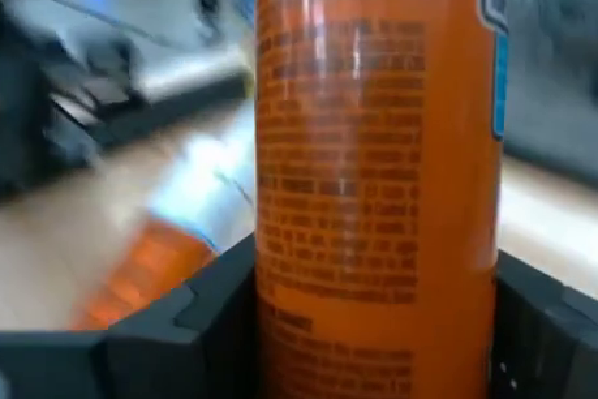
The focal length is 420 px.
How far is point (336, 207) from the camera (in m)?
0.065
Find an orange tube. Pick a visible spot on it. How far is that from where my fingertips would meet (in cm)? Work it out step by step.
Where the fingertips would meet: at (357, 262), depth ≈ 10.9 cm
Orange tube: at (384, 25), depth ≈ 6.2 cm
Ahead = object depth − fingertip depth = 6.2 − 10.9 = -4.7 cm
Right of the fingertips ≈ 0.0 cm
Down from the fingertips ≈ -4.3 cm
Distance = √(ahead² + right² + down²) = √((-4.7)² + 0.0² + (-4.3)²) = 6.4 cm
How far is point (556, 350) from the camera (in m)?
0.063
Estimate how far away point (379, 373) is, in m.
0.066
